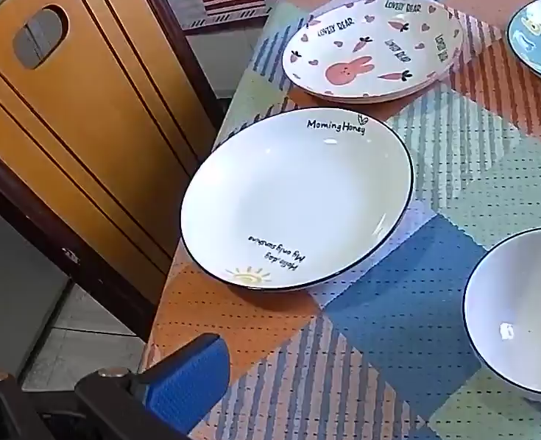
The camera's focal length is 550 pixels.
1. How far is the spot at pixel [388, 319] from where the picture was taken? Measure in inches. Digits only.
15.2
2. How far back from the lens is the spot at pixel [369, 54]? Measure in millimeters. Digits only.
591
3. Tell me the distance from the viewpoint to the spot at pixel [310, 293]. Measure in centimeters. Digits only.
42.4
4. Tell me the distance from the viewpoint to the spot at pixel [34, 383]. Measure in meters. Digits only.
1.403
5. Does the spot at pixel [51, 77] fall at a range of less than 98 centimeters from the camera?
yep
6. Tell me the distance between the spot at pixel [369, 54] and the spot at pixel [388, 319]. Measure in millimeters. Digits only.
331
